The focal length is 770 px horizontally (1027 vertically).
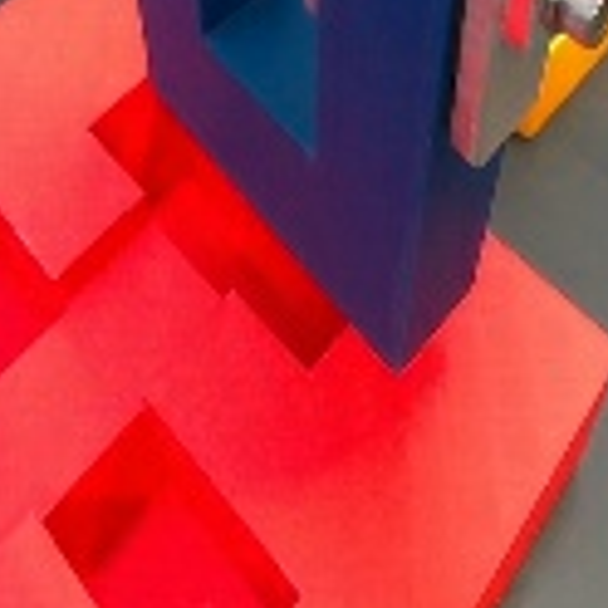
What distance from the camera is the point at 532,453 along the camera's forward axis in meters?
0.201

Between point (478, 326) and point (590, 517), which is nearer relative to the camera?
point (478, 326)

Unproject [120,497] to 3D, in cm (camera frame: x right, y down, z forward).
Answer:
(-5.3, 4.2, 23.6)

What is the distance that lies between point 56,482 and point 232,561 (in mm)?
53

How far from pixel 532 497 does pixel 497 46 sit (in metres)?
0.107

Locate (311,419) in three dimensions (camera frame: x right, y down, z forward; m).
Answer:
(0.002, 0.023, 0.209)

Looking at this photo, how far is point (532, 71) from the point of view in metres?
0.131

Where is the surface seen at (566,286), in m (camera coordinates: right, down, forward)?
(0.100, -0.005, 0.285)

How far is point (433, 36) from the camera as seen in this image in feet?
0.401

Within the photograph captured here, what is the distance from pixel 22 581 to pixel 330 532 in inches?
2.93

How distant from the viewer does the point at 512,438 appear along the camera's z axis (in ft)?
0.666

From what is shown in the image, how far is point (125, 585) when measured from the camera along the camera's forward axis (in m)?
0.239

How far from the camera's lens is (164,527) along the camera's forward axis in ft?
0.807

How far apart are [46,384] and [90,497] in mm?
27

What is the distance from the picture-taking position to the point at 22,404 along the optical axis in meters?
0.226

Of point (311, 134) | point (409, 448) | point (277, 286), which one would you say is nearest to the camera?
point (311, 134)

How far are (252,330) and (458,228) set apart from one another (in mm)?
76

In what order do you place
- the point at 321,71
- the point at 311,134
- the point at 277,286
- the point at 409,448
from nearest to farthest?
the point at 321,71, the point at 311,134, the point at 409,448, the point at 277,286

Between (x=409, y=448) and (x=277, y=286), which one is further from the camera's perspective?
(x=277, y=286)

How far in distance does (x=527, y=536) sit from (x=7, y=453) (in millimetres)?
144

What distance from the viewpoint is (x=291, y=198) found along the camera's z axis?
18.5 cm

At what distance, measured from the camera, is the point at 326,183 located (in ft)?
0.556
